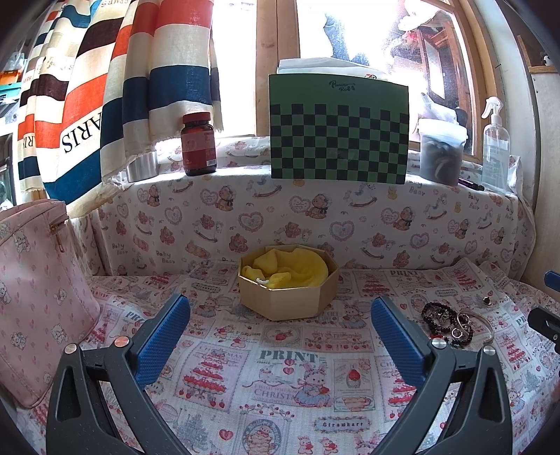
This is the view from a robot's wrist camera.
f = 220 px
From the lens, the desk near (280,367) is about 16.4cm away.
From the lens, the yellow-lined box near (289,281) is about 24.1cm away.
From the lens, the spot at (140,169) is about 34.2cm away.
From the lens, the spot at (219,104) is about 31.4cm away.
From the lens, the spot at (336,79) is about 19.5cm away.
